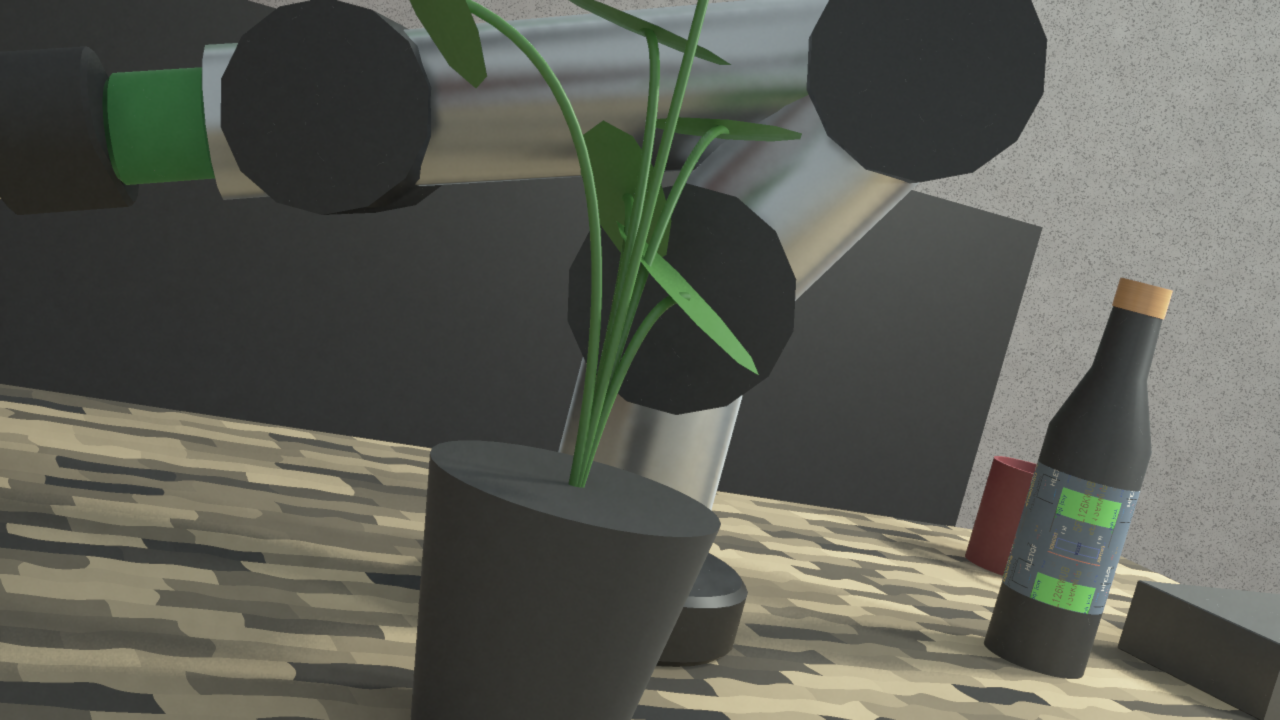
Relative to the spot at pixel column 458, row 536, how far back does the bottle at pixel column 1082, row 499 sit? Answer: The bottle at pixel column 1082, row 499 sits 0.331 m further back.
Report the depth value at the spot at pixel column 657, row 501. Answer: Estimated at 0.571 m.
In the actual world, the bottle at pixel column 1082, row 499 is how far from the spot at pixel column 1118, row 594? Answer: About 0.341 m, straight-line.
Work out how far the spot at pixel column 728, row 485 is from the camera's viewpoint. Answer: The spot at pixel column 728, row 485 sits about 1.412 m away.
